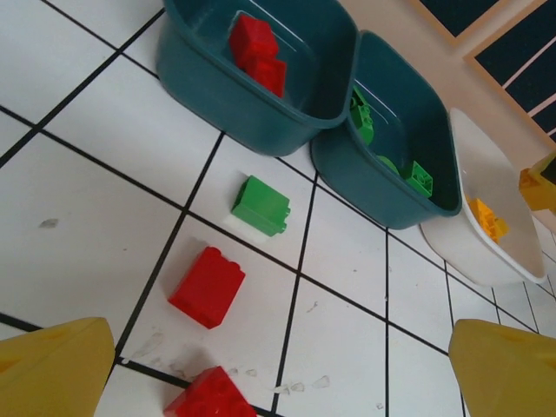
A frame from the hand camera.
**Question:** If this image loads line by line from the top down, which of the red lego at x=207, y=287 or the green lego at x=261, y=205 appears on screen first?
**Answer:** The green lego

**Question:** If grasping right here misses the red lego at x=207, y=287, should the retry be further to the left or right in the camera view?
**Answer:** Left

